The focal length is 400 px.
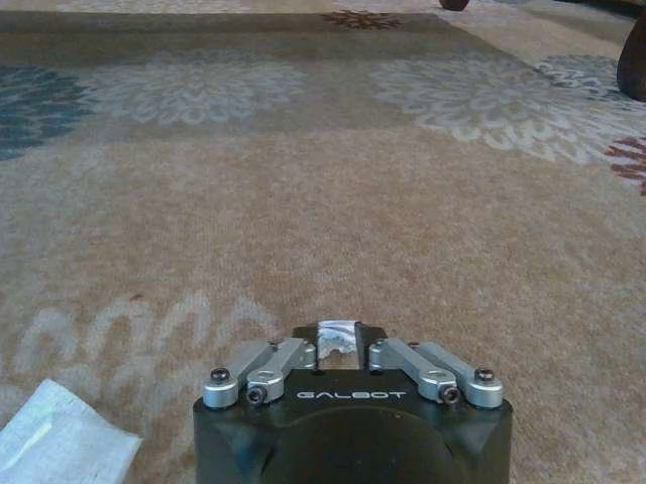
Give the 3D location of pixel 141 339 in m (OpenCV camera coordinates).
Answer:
(-0.115, 0.062, 0.256)

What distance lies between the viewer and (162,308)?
0.907ft

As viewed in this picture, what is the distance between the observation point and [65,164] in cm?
41.2

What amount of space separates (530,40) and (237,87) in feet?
2.370

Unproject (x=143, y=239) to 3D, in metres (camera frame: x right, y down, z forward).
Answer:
(-0.145, -0.005, 0.329)

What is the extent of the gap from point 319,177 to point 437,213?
0.125m

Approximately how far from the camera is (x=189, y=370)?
241mm

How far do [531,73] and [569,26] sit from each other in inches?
19.39

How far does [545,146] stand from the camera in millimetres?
493

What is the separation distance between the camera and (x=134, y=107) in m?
0.528

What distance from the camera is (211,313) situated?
0.275 meters

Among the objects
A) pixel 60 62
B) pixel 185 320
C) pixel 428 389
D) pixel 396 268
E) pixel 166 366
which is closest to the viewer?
pixel 428 389

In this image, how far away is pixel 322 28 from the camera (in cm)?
90.1

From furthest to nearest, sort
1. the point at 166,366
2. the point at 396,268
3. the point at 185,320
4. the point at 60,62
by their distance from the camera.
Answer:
1. the point at 60,62
2. the point at 396,268
3. the point at 185,320
4. the point at 166,366

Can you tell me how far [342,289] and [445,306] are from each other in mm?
76

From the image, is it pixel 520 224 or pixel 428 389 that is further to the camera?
pixel 520 224

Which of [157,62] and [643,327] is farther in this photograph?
[157,62]

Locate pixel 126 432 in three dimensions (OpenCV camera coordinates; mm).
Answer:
(-93, 91, 191)

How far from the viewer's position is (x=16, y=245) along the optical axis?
317 mm

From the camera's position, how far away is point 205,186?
39.2 centimetres

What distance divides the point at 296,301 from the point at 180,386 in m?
0.095

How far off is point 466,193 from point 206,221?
0.853ft

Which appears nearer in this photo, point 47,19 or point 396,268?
point 396,268
